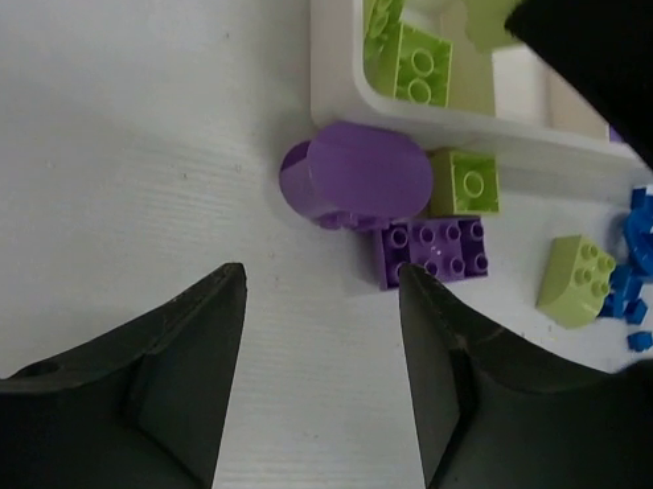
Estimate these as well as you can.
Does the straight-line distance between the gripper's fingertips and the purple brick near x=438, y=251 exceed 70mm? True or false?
True.

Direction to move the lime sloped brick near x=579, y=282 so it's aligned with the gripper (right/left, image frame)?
Left.

